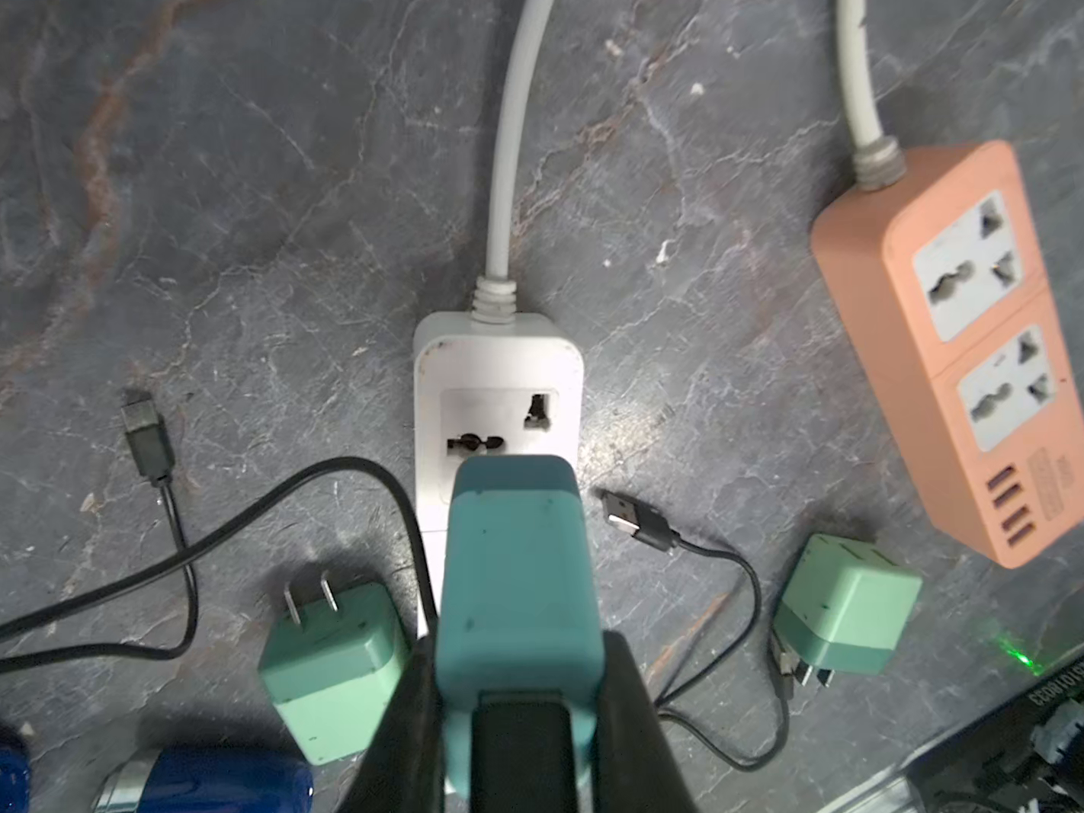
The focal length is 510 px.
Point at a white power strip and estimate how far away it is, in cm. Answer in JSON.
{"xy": [495, 372], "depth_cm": 14.3}
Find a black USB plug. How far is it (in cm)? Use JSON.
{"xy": [521, 760], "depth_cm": 6.7}
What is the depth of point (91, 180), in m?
0.137
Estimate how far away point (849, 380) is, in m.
0.201
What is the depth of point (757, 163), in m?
0.170
